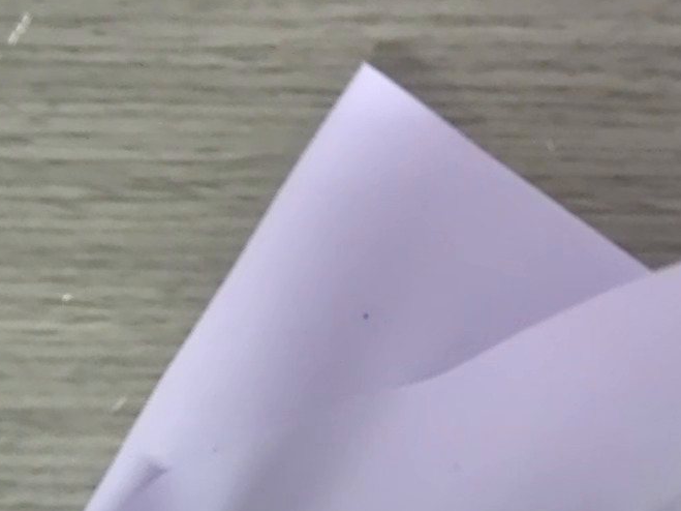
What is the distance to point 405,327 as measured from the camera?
0.09m

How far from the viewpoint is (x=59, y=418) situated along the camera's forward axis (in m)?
0.10

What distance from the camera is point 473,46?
0.298 ft

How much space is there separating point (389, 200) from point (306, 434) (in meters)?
0.03

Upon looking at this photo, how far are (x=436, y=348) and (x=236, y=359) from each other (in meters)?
0.03

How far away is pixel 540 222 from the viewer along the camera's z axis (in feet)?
0.30

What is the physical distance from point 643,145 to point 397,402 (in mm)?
47

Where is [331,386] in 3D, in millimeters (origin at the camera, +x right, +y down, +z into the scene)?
(-1, 17, 97)

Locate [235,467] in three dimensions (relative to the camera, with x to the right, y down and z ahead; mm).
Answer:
(-14, 27, 100)

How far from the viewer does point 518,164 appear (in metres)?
0.09

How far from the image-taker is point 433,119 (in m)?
0.09

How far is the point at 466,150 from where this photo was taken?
0.300 ft

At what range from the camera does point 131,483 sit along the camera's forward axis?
102 millimetres

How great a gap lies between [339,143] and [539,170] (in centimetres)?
2.7

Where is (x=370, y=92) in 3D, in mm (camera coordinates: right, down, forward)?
(4, -21, 93)

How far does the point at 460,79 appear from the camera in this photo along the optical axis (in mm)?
92

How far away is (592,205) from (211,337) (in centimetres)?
5.5

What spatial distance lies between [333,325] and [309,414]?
0.47 inches
